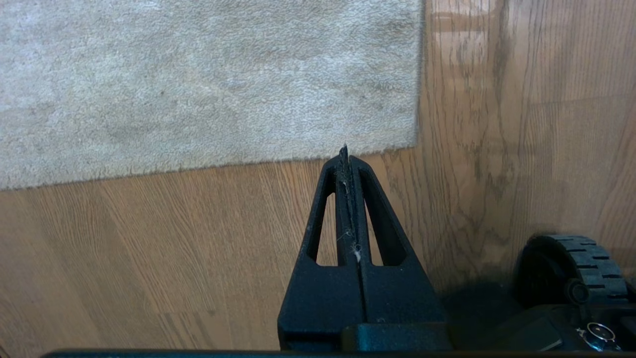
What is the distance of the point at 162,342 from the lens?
639 millimetres

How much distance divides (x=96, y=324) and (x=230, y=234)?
0.368 m

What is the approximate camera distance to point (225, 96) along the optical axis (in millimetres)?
428

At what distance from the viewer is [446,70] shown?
0.415 m

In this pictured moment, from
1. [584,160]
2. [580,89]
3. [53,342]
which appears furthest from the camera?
[53,342]

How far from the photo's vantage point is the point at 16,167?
0.494 m

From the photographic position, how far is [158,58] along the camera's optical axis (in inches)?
16.19

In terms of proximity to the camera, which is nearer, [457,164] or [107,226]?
[457,164]

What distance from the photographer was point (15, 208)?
1.754 feet

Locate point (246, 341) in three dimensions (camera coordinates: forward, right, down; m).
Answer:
(0.628, -0.139, 0.303)

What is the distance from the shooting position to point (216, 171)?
481 millimetres

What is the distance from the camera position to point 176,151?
46.4cm

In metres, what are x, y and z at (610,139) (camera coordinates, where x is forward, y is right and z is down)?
(0.443, 0.410, -0.066)

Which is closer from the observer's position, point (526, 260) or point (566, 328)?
point (566, 328)

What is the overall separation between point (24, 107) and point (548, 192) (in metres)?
0.771

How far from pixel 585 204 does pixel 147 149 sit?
2.171 feet

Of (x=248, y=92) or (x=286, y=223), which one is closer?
(x=248, y=92)

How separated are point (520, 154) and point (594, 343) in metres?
0.246

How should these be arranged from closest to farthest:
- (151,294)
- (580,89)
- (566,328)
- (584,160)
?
(566,328), (580,89), (584,160), (151,294)

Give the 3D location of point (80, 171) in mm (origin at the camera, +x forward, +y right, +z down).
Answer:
(488, -363, -24)

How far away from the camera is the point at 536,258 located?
47.4cm

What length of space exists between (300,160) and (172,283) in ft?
1.100

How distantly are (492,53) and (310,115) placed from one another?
0.804 feet
